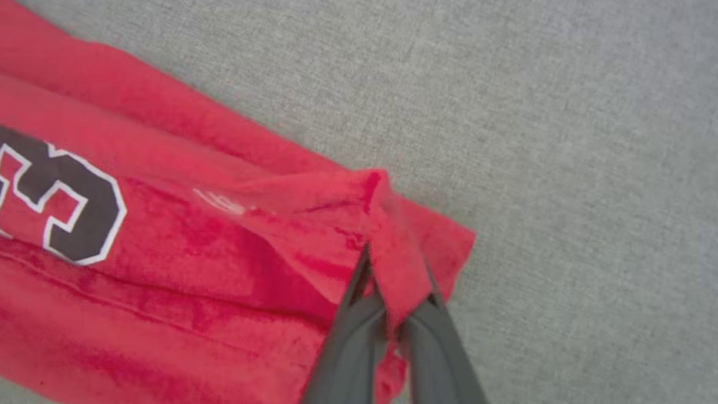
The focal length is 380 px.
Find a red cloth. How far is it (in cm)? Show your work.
Position in the image: (75, 155)
Opposite edges: (41, 394), (189, 89)
Size in the image = √((189 - 41)² + (394 - 89)²) = 339 px
Actual size ≈ 14.9 cm
Distance from the camera = focal length · actual size / size in the image = 380 · 14.9 / 339 = 16.7 cm
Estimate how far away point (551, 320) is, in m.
0.167
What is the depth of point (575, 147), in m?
0.172
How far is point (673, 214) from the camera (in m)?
0.172
